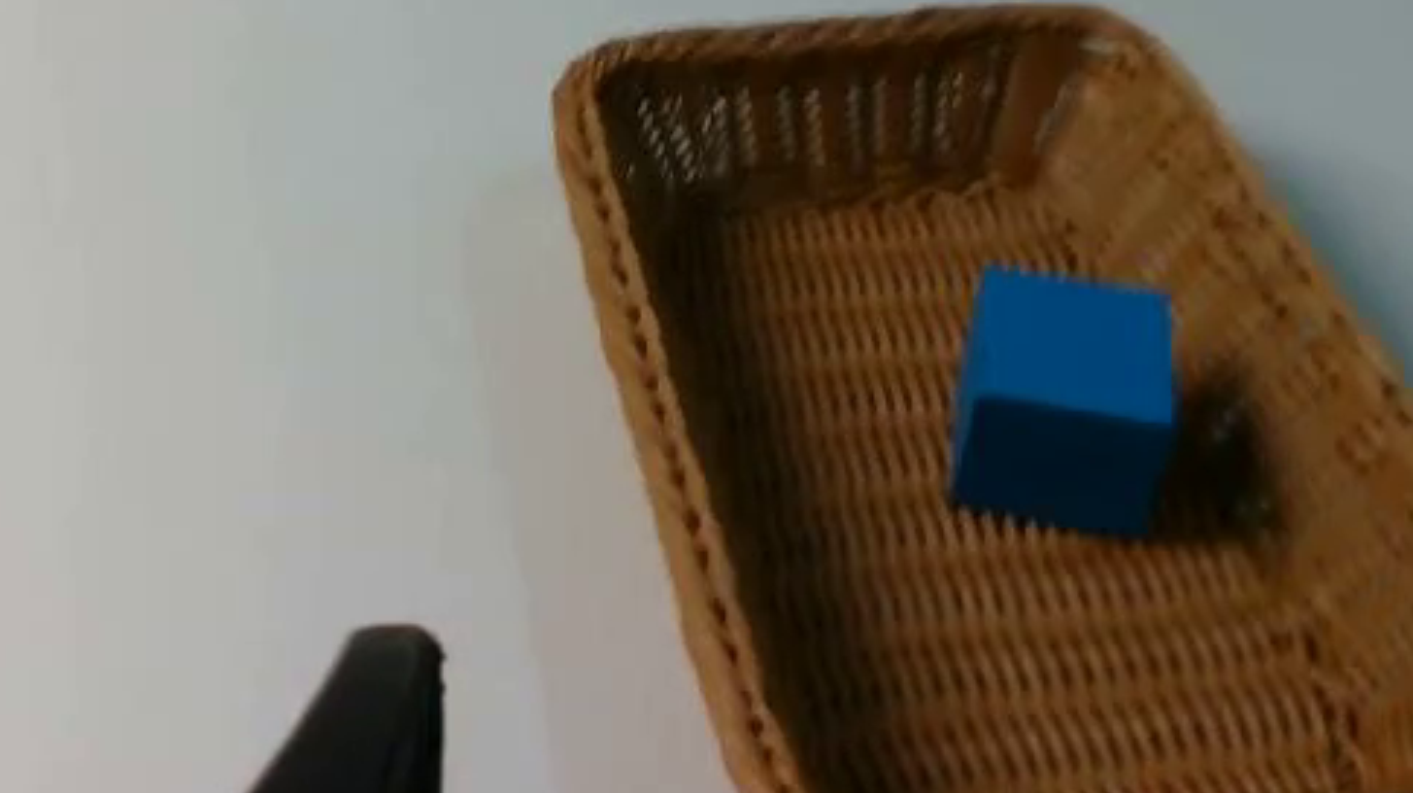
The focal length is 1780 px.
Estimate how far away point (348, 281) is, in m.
0.576
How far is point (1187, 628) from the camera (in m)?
0.473
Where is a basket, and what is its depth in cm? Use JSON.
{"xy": [613, 290], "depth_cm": 48.9}
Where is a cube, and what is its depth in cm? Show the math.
Position in the image: (1061, 395)
Edges: (1051, 525), (1085, 282)
Size in the image = sqrt((1085 - 1051)**2 + (525 - 282)**2) = 245 px
Physical size ~ 6.7 cm
Distance = focal length * physical size / size in the image = 1780 * 6.7 / 245 = 48.7 cm
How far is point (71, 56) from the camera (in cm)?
66.1
